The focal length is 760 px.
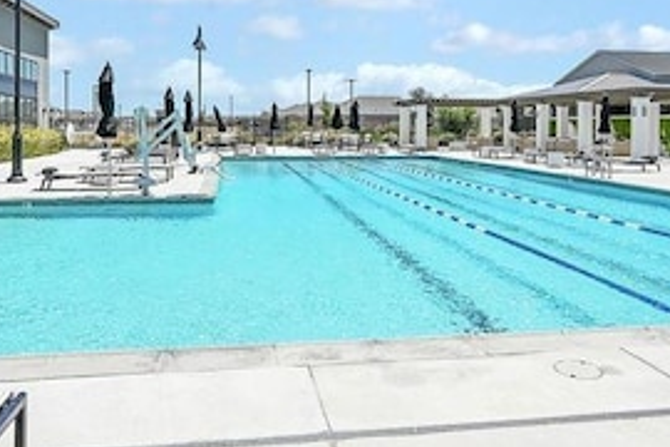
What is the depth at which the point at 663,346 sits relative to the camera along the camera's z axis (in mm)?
4865

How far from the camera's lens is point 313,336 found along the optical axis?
647cm

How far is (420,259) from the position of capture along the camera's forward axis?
10126 millimetres

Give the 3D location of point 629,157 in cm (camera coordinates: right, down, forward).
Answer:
(1027, -238, 2687)

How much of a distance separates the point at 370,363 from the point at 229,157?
24.4m

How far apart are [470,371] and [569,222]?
31.2 feet

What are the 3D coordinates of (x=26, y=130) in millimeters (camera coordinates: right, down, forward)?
(-10933, -3332, 26562)

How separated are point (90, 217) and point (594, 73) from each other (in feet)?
124

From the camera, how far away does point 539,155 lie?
25.3 m

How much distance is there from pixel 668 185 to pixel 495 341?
13.3m

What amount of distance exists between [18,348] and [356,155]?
24683mm

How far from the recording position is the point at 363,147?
33.1m

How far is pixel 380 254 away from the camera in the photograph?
34.2 ft

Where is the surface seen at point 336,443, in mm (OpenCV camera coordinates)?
(2, 926, 3419)

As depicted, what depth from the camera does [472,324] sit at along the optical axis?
7.05 meters

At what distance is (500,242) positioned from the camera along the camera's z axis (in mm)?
11368

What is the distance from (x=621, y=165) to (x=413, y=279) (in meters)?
16.8

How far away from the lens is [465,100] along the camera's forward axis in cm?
3654
